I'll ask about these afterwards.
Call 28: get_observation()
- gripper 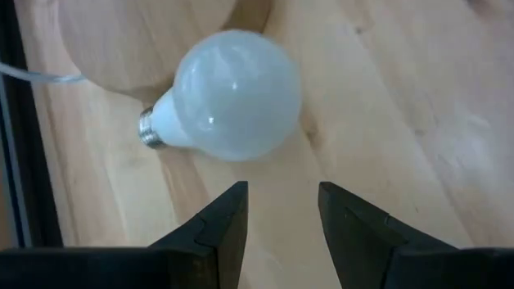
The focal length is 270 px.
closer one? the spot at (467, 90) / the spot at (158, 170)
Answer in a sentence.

It looks like the spot at (467, 90) is nearer.

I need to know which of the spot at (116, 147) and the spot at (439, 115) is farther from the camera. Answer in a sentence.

My answer is the spot at (116, 147).

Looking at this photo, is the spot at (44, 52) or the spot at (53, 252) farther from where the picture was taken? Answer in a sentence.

The more distant is the spot at (44, 52).

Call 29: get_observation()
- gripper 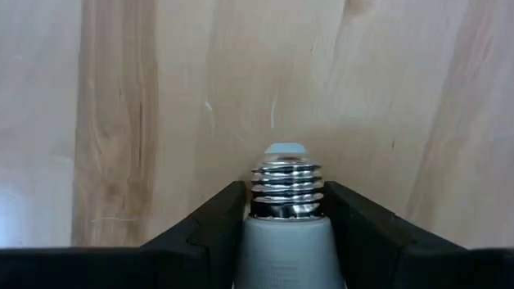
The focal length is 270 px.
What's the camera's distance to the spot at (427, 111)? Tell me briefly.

About 0.091 m from the camera.

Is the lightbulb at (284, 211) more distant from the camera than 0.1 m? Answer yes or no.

No

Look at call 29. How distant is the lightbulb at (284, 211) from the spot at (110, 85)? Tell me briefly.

Around 0.068 m, point to point.

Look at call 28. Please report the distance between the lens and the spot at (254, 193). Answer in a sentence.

It's 0.152 m away.

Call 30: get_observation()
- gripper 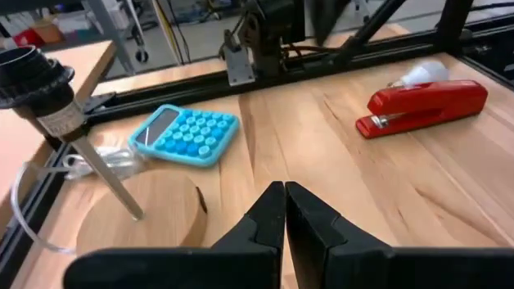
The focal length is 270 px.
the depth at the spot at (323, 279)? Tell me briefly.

0.062 m, roughly.

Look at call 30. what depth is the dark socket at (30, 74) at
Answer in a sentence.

Its depth is about 0.176 m.

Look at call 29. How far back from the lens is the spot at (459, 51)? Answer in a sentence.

It's 0.087 m away.

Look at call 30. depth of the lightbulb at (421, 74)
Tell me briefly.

Approximately 0.435 m.

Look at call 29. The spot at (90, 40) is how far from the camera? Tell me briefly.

0.081 m.

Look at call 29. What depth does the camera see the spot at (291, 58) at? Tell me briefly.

0.085 m.

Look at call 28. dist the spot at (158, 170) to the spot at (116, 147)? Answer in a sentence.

It's about 0.044 m.

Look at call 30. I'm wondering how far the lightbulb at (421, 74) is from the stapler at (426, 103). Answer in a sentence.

The distance is about 0.104 m.

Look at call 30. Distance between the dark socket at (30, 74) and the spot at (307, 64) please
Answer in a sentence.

I'd say 0.440 m.

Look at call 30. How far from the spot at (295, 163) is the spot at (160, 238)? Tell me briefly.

Looks like 0.192 m.

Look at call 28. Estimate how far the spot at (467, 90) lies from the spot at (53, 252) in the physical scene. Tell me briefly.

Close to 0.154 m.

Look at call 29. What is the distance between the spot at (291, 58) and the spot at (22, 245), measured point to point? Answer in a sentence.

It's about 0.116 m.

